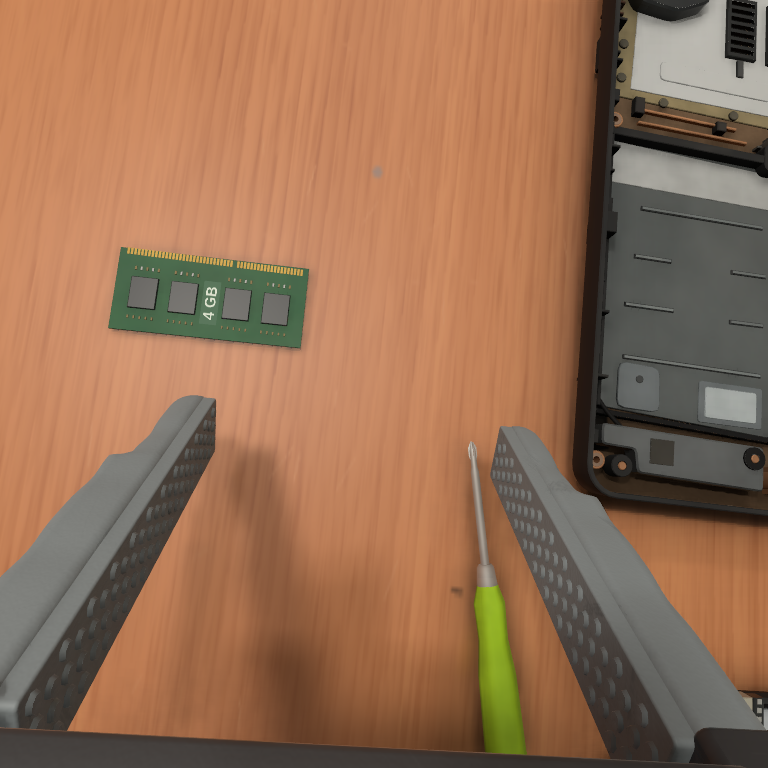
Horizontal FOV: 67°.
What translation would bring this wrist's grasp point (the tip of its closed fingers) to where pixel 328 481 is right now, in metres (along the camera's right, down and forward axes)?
(-0.012, 0.019, 0.038)

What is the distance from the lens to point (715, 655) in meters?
0.211

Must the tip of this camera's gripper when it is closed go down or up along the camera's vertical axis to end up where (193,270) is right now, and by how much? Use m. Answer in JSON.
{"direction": "up", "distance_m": 0.057}

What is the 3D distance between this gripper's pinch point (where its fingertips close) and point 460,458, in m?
0.058

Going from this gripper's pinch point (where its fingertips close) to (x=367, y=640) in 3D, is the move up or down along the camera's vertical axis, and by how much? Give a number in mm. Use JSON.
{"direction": "down", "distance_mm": 73}

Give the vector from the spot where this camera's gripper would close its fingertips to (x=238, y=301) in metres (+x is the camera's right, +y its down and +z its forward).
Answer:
(-0.045, -0.046, 0.040)

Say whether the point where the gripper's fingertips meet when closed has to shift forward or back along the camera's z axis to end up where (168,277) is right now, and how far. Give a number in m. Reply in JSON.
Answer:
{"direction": "forward", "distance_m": 0.040}

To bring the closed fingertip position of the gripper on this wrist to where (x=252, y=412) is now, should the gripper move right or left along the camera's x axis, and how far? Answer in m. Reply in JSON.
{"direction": "left", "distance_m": 0.039}

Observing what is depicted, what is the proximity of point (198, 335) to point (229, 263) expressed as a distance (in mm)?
29

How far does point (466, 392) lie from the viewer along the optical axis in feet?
0.705

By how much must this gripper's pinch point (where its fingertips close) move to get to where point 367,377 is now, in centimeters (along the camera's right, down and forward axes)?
(0.2, -1.8, 4.5)

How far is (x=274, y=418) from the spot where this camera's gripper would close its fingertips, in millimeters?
50

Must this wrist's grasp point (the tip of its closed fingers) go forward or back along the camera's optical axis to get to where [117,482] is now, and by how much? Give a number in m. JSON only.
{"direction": "back", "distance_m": 0.054}

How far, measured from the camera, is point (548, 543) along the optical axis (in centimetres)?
12.0

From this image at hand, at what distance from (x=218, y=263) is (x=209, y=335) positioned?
0.027 meters

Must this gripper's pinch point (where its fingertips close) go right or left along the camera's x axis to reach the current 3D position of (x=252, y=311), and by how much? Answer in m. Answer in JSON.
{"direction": "left", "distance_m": 0.040}

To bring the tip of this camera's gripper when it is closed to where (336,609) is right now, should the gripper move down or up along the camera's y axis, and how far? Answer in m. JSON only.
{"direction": "down", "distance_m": 0.063}

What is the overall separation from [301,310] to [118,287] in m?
0.065

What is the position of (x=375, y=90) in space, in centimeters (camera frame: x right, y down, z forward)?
(-0.3, -11.6, 22.8)

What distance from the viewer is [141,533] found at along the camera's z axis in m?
0.106
